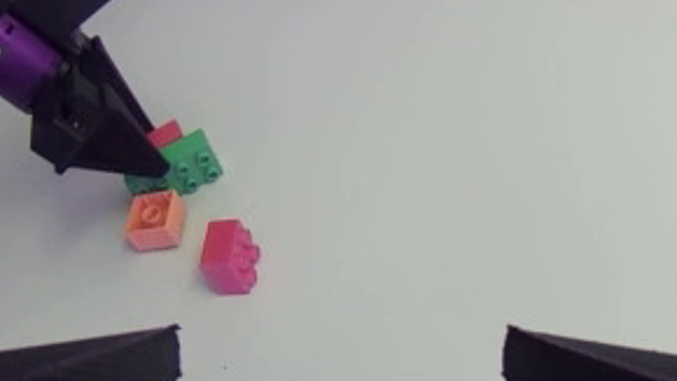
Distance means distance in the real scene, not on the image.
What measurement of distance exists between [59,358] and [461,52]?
1.252ft

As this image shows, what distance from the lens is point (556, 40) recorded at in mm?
386

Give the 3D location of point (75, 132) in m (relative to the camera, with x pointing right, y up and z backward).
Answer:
(-0.130, 0.029, -0.240)

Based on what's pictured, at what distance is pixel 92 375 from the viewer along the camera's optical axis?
69mm

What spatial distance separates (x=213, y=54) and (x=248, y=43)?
0.034 metres

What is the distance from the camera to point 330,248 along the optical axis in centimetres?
30.6

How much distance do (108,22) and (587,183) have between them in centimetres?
55.8

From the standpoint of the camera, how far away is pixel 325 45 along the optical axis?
0.441m

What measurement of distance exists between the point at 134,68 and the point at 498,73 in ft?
1.125

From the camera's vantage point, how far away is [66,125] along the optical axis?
9.30 inches

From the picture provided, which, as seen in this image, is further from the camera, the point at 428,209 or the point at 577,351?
the point at 428,209

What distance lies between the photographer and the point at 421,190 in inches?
12.58

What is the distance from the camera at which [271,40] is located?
463mm

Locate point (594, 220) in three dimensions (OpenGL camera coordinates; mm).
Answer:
(146, -17, -279)

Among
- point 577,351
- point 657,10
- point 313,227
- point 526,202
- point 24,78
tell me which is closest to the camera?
point 577,351

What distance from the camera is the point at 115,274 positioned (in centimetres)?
32.8

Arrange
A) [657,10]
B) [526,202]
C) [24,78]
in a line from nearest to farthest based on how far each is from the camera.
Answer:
1. [24,78]
2. [526,202]
3. [657,10]

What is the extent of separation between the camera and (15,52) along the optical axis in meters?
0.241

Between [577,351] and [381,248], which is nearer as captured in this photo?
[577,351]

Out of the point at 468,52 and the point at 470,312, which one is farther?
the point at 468,52

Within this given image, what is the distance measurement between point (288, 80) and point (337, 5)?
0.113 m

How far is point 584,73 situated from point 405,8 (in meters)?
0.174

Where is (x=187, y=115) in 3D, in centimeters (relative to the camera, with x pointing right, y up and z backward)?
(-12.2, 6.1, -41.9)
